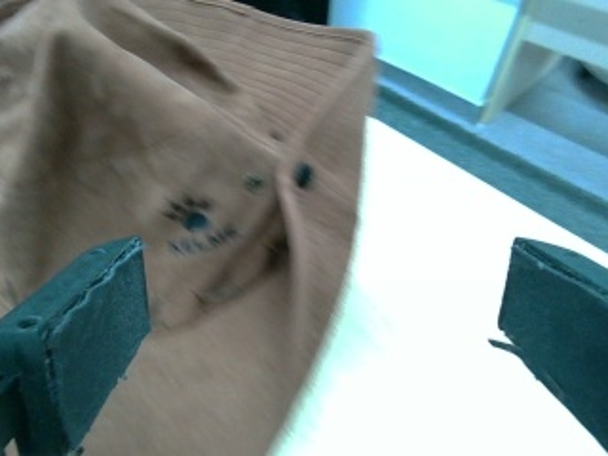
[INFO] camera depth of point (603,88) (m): 1.55
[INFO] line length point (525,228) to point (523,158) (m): 1.02
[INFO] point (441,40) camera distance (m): 1.52
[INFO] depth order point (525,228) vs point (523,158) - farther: point (523,158)
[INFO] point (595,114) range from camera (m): 1.46
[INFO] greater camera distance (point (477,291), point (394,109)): point (394,109)
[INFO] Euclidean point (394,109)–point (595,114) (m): 0.69
